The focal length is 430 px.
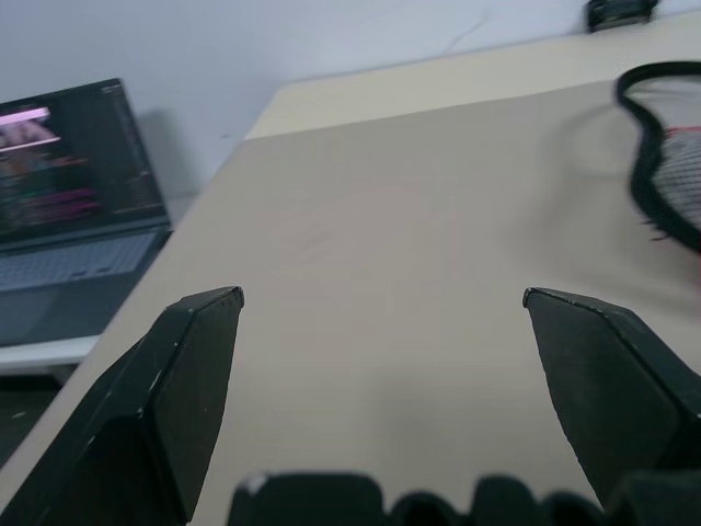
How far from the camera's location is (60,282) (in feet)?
2.257

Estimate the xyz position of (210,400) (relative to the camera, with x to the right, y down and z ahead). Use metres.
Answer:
(-0.026, 0.025, 0.079)

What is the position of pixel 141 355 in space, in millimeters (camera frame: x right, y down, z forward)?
(-32, 14, 66)

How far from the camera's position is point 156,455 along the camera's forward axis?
0.198 ft

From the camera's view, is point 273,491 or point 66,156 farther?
point 66,156

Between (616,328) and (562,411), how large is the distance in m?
0.025

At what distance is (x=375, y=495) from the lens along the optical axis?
0.153 ft

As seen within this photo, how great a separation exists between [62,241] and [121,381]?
0.852 meters

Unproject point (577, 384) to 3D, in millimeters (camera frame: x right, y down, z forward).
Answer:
(43, 23, 81)

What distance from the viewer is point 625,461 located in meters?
0.068

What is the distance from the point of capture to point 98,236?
75.2cm

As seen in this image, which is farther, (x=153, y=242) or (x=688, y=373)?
(x=153, y=242)

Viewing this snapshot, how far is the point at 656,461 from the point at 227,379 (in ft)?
0.256

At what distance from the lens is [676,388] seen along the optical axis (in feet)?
0.199

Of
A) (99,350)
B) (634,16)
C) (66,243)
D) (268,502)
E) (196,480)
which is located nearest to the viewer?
(268,502)

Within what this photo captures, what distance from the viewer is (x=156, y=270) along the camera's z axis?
0.352 metres

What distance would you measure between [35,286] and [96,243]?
0.382ft

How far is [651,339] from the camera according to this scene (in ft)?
0.227

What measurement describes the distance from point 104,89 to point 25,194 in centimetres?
24.3

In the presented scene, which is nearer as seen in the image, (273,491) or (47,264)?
(273,491)

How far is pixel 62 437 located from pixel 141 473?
12 mm

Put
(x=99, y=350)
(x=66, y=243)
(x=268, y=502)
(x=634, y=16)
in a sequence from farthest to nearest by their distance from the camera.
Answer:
(x=66, y=243)
(x=634, y=16)
(x=99, y=350)
(x=268, y=502)

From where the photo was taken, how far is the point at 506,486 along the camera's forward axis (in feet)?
0.183
